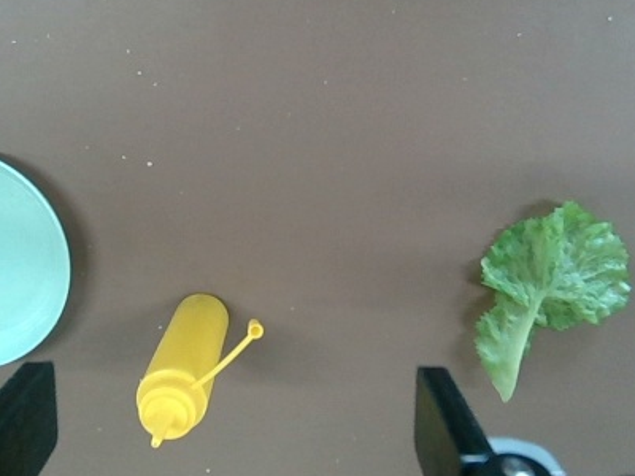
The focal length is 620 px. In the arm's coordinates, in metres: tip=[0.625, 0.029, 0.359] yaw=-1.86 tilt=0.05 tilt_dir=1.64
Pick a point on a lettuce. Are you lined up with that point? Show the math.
Lettuce: pixel (554, 268)
Going straight down, the gripper lands at: (286, 169)
Offset right in the picture: about 0.222 m
Offset up in the picture: about -0.084 m
Picture right, in the arm's axes = (cos(yaw), sin(yaw)) = (cos(-1.86), sin(-1.86)) = (-0.285, -0.958)
Picture up, in the arm's axes = (-sin(yaw), cos(yaw)) = (0.958, -0.285)
Move = offset right * picture right + offset up * picture up = 0.222 * (-0.285, -0.958) + (-0.084) * (0.958, -0.285) = (-0.144, -0.189) m
New position = tip + move = (0.625, 0.029) + (-0.144, -0.189) = (0.481, -0.160) m
Distance to move = sqrt((-0.144)^2 + (-0.189)^2) = 0.238 m
Lined up (within 0.02 m)? 0.238 >= 0.02, so no
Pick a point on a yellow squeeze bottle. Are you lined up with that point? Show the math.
Yellow squeeze bottle: pixel (173, 392)
Going straight down, the gripper lands at: (286, 169)
Offset right in the picture: about -0.071 m
Offset up in the picture: about -0.125 m
Picture right, in the arm's axes = (cos(yaw), sin(yaw)) = (cos(-1.86), sin(-1.86)) = (-0.285, -0.958)
Picture up, in the arm's axes = (-sin(yaw), cos(yaw)) = (0.958, -0.285)
Move = offset right * picture right + offset up * picture up = -0.071 * (-0.285, -0.958) + (-0.125) * (0.958, -0.285) = (-0.100, 0.104) m
New position = tip + move = (0.625, 0.029) + (-0.100, 0.104) = (0.525, 0.133) m
Distance to move = sqrt((-0.100)^2 + 0.104^2) = 0.144 m
Lined up (within 0.02 m)? 0.144 >= 0.02, so no
